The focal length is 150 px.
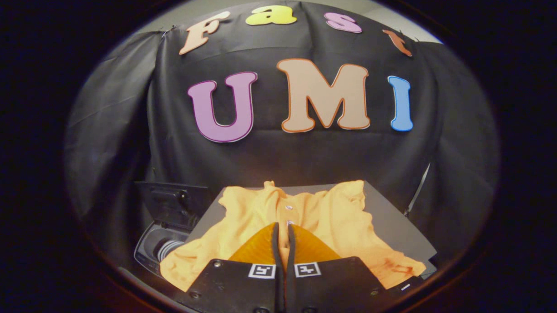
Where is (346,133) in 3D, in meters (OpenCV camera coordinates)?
(0.243, -0.096, 0.493)

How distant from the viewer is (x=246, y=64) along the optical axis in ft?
1.43

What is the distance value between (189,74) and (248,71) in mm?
281

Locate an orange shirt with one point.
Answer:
[309, 217]

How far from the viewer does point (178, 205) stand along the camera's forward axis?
0.36 meters

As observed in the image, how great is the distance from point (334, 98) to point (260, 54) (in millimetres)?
327

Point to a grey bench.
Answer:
(396, 222)

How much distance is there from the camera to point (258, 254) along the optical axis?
80mm

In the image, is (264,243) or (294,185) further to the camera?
(294,185)

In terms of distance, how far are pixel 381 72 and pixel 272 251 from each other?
68.9cm

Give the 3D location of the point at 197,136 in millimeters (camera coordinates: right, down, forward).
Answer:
(-343, -102, 559)

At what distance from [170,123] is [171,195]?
411mm

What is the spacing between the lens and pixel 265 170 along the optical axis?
0.58m

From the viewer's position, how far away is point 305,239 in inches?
4.20

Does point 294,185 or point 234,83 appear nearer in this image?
point 234,83

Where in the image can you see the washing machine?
[157,249]

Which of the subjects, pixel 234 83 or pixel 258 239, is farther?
pixel 234 83

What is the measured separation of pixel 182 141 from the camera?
57.0cm

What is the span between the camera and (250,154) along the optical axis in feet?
1.84

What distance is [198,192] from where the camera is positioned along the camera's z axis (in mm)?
365
